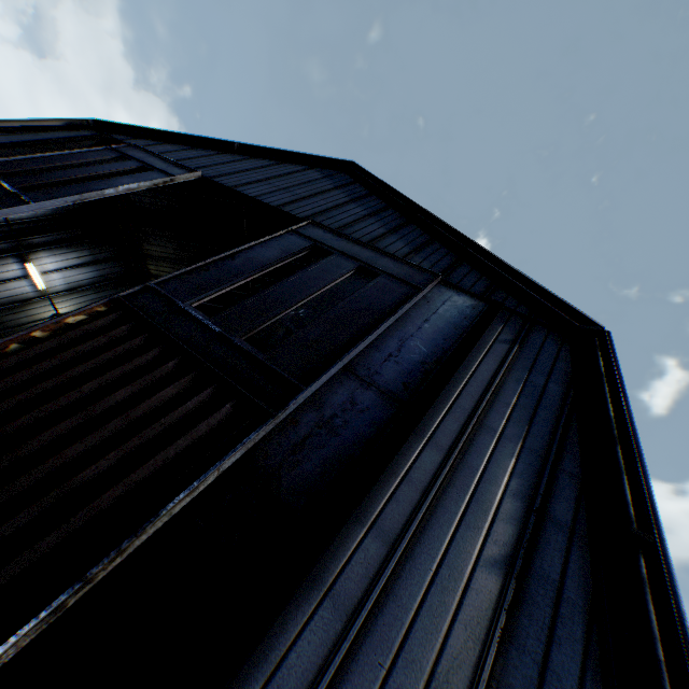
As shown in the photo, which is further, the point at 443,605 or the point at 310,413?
the point at 310,413

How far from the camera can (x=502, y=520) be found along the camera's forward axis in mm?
4754

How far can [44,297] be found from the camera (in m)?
19.8

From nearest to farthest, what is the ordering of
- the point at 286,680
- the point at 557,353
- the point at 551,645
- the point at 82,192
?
the point at 286,680 → the point at 551,645 → the point at 557,353 → the point at 82,192

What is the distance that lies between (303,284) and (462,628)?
22.3 ft

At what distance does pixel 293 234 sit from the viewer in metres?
10.3

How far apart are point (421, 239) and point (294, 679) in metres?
10.9

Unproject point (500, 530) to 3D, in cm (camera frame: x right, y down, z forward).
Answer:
(210, 251, 465)

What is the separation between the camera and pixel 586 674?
3.64 meters

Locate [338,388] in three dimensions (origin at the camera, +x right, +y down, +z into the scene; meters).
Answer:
(-0.11, 0.78, 6.19)

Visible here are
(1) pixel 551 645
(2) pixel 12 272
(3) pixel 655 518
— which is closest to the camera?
(1) pixel 551 645

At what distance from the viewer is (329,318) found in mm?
7430

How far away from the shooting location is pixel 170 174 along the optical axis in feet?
41.9

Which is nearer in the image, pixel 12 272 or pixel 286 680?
pixel 286 680

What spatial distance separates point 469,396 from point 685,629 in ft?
12.0

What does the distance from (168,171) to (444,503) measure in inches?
573

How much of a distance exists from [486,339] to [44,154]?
1682 cm

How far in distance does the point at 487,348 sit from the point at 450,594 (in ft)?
16.0

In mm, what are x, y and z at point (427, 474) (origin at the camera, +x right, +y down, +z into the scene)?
(1247, 1939, 5148)

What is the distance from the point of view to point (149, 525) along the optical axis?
13.2 feet

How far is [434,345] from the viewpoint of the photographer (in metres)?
7.38

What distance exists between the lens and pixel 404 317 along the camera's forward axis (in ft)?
26.3

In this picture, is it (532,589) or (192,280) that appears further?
(192,280)
